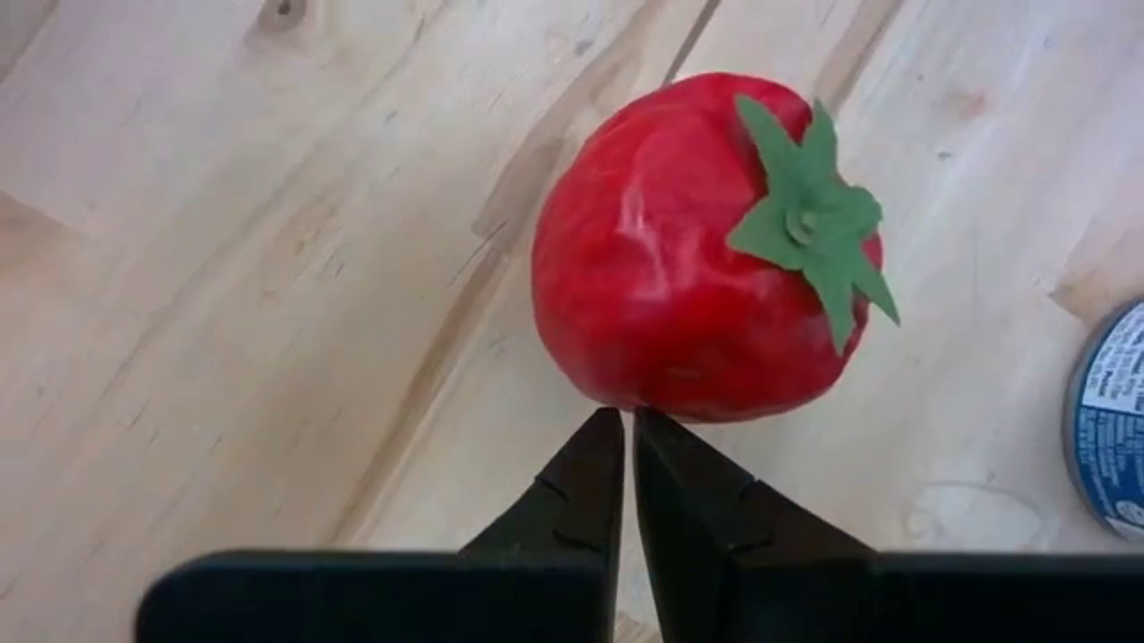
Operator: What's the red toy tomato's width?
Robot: 61 mm.
